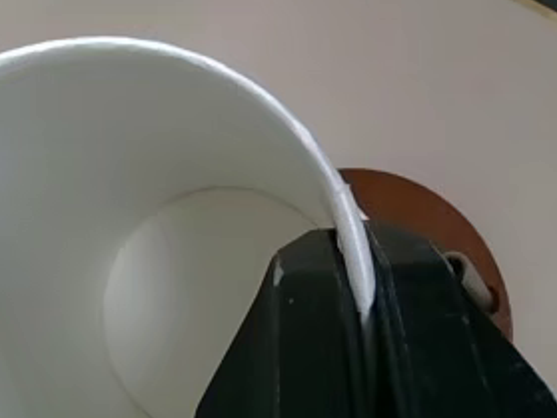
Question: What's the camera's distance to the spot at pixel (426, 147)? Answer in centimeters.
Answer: 26.3 centimeters

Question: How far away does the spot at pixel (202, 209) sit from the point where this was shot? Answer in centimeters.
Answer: 14.7 centimeters

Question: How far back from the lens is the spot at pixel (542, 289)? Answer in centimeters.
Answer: 24.8 centimeters

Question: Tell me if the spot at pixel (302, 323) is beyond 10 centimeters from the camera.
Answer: no

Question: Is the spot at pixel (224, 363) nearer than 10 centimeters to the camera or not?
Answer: yes

